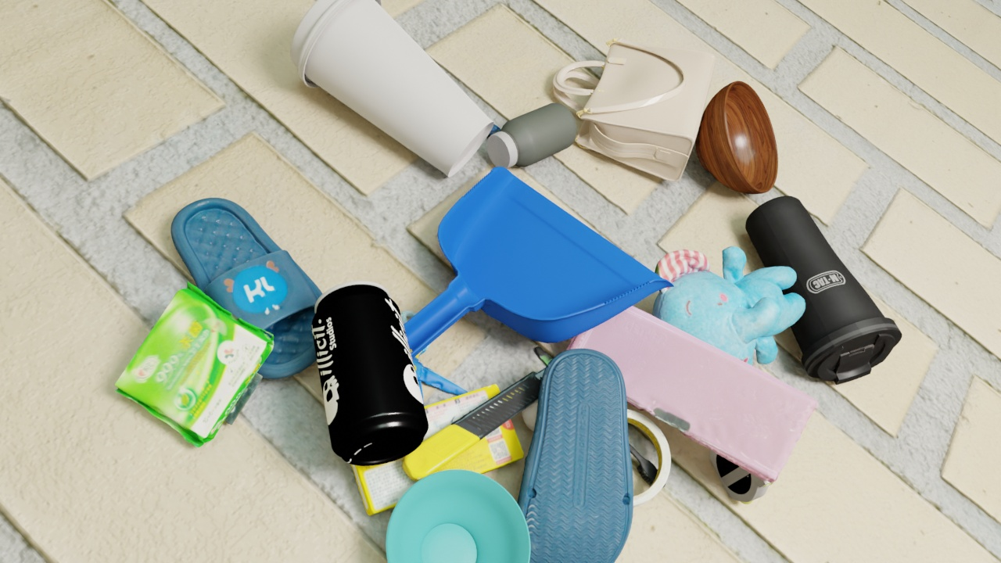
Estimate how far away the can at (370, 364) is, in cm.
62.1
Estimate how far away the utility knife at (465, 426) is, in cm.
66.3
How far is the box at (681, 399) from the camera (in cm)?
70.4
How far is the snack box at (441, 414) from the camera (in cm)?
65.8
